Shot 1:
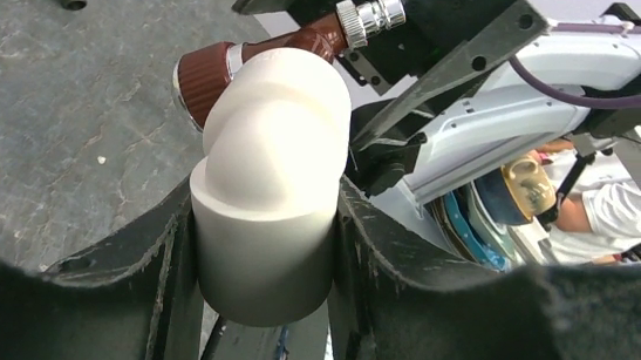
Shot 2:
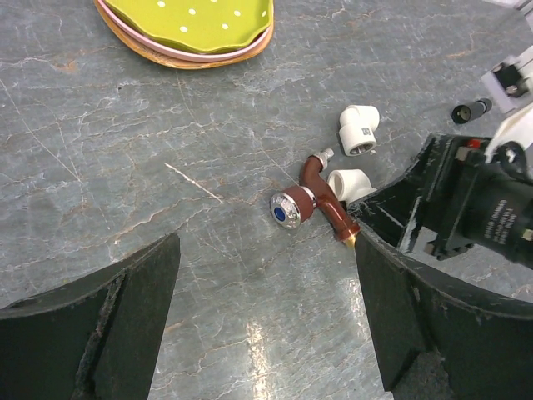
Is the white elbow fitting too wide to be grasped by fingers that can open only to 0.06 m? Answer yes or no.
no

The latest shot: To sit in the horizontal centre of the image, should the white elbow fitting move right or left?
left

